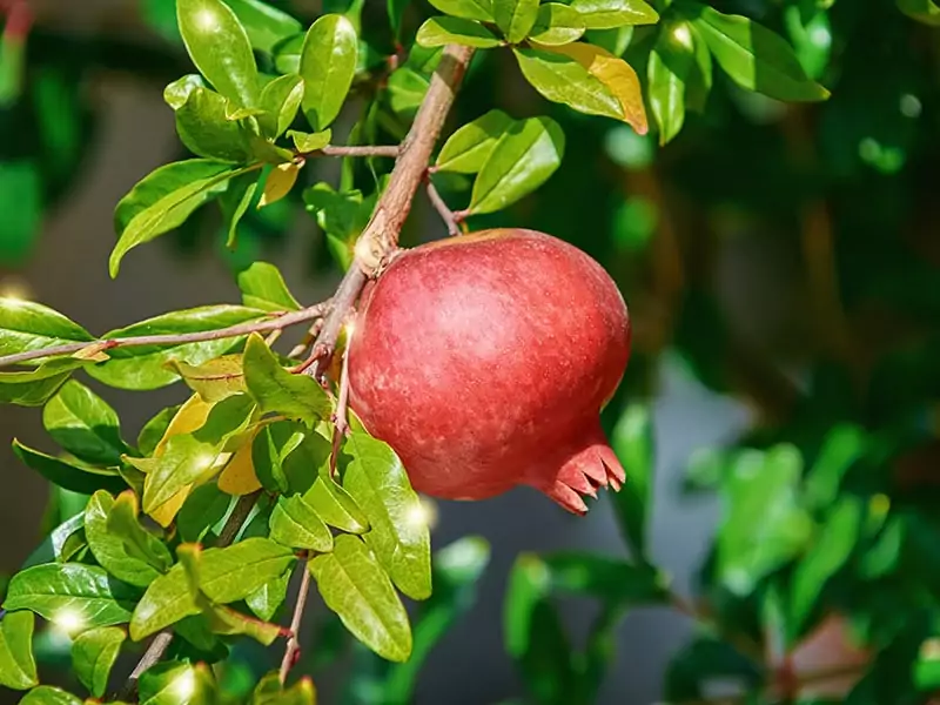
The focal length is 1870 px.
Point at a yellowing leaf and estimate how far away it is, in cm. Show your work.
Location: (610, 79)
Opposite edges: (575, 42), (649, 128)
Span in pixels = sqrt((649 - 575)^2 + (128 - 42)^2) = 113 px
Real span ≈ 3.5 cm
Depth = focal length * real span / span in pixels = 1870 * 3.5 / 113 = 57.9 cm
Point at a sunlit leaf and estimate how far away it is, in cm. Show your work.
Location: (390, 514)
Opposite edges: (357, 431), (423, 598)
Span in pixels = sqrt((423 - 357)^2 + (598 - 431)^2) = 180 px
Real span ≈ 5.0 cm
Depth = focal length * real span / span in pixels = 1870 * 5.0 / 180 = 51.9 cm
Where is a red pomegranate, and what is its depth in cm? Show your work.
Location: (492, 366)
Opposite edges: (380, 276), (622, 469)
Span in pixels = sqrt((622 - 380)^2 + (469 - 276)^2) = 310 px
Real span ≈ 8.8 cm
Depth = focal length * real span / span in pixels = 1870 * 8.8 / 310 = 53.1 cm
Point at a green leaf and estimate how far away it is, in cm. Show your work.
Location: (159, 356)
Opposite edges: (91, 375), (267, 311)
Span in pixels = sqrt((267 - 91)^2 + (375 - 311)^2) = 187 px
Real span ≈ 5.8 cm
Depth = focal length * real span / span in pixels = 1870 * 5.8 / 187 = 58.0 cm
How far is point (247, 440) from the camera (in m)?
0.523
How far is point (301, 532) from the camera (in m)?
0.521
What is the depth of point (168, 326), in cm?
56.2
